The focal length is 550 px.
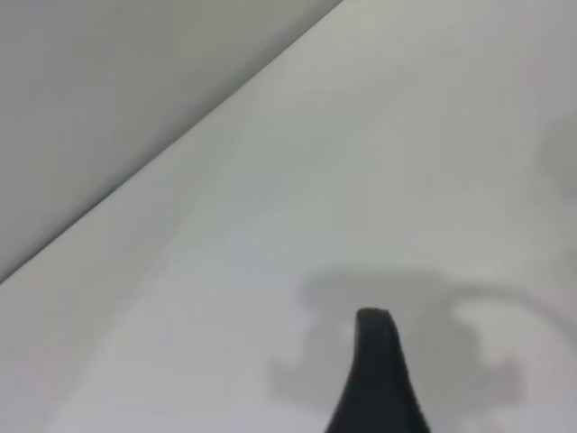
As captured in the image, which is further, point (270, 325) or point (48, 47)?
point (270, 325)

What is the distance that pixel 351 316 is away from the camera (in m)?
0.384

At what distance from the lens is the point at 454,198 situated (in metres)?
0.381

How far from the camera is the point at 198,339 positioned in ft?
1.326

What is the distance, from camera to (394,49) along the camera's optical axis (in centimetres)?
40.8

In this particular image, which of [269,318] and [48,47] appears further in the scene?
[269,318]

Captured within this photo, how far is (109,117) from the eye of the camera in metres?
0.388

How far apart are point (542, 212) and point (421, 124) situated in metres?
0.100

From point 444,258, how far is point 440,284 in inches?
0.71

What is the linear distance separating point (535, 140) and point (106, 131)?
297 millimetres

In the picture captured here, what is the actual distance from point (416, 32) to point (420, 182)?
0.112 meters

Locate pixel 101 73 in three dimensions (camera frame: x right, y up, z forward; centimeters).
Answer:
(-12.1, 9.4, 35.0)

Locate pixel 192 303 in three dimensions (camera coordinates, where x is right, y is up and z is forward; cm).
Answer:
(-7.6, -6.0, 41.0)

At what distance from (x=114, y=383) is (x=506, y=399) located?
0.274 meters

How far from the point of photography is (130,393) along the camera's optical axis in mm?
408

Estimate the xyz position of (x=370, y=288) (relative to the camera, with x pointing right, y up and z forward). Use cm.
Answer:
(5.2, -4.5, 38.4)

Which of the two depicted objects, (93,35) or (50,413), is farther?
(50,413)

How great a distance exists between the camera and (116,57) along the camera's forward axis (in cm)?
34.9

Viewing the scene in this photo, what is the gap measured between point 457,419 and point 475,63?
9.57 inches

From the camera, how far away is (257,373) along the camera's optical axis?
39.1 cm

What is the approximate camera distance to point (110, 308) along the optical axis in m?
0.422
